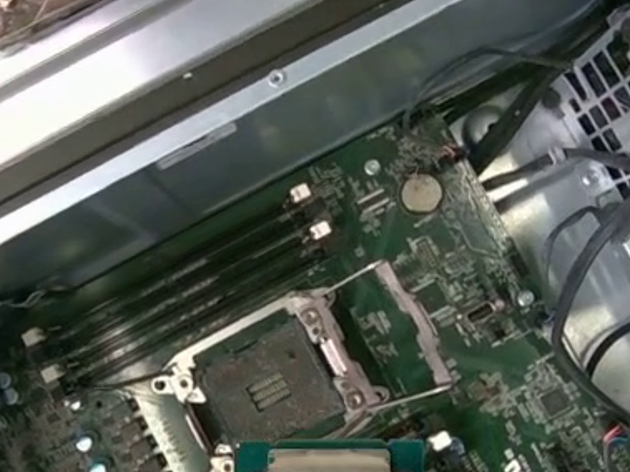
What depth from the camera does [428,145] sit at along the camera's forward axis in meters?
0.340

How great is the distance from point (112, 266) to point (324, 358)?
116mm

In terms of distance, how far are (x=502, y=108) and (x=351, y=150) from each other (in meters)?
0.087

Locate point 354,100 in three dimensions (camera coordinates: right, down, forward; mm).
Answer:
(16, -56, 277)

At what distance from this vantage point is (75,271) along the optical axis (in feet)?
1.053

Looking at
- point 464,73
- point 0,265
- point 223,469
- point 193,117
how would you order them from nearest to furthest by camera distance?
point 193,117
point 0,265
point 223,469
point 464,73

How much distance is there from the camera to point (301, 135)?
0.290 metres

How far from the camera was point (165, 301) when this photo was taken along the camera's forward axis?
32.7cm

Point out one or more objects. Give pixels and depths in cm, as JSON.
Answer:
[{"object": "thin silvery square-frame cpu cover", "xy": [421, 316], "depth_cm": 32.9}]

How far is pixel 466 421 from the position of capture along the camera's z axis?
324 mm

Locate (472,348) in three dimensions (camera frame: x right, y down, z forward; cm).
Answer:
(7.8, 5.6, 32.9)

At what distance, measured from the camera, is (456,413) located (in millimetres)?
325

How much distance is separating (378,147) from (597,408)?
169 mm

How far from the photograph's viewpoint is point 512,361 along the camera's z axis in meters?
0.328

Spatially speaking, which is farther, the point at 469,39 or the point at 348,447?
the point at 469,39

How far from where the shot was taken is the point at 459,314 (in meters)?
0.330

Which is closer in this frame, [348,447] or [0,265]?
[348,447]

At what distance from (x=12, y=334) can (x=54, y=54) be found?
0.158 metres
